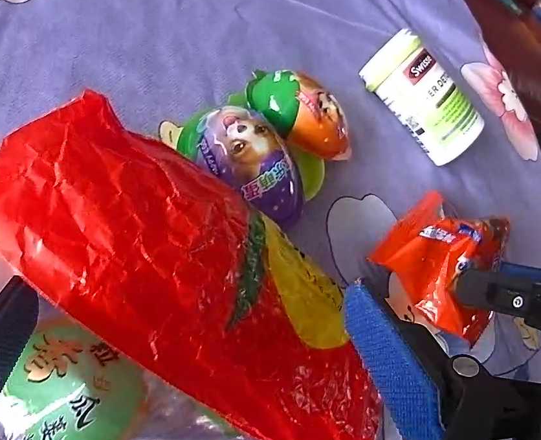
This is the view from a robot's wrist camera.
Give the 3D distance separating pixel x=21, y=296 and pixel x=376, y=305. Use centimeters. A rough figure will do. Leave out the unit.
=> 9
For this photo, is pixel x=376, y=305 or pixel x=259, y=166 closer to the camera?
=> pixel x=376, y=305
How much distance separates the camera from pixel x=73, y=113? Use centimeters. A rough figure will do. Leave out the unit.
=> 11
